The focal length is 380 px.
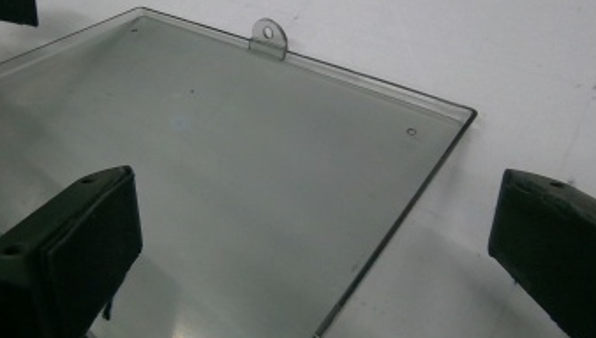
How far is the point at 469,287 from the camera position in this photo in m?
0.11

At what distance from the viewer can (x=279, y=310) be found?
0.368 ft

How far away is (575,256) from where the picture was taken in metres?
0.07

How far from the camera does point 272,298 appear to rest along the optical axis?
11.4cm

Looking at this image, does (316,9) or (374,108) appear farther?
(316,9)

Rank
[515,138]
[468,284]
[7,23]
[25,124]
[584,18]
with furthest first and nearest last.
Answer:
[7,23], [25,124], [584,18], [515,138], [468,284]

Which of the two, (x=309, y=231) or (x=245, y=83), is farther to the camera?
(x=245, y=83)

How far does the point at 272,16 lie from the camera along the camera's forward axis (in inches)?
7.35

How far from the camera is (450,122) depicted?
0.445ft

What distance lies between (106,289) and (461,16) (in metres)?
0.16

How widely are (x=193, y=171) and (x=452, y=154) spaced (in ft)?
0.30

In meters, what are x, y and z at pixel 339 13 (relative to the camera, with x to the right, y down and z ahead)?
(0.019, -0.072, 0.178)

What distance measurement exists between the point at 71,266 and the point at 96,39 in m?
0.19

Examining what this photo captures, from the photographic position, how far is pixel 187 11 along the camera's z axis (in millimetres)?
204

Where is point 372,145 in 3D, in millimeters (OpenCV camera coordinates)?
(26, -8, 137)

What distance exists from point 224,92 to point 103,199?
0.10 metres

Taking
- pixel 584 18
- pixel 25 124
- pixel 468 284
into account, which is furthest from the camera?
pixel 25 124

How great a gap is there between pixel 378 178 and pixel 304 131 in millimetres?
34

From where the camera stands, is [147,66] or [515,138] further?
[147,66]

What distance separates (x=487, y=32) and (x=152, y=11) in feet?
0.56

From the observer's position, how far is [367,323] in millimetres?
106

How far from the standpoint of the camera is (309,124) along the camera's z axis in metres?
0.15

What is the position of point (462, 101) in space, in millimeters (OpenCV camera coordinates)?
(59, -24, 139)
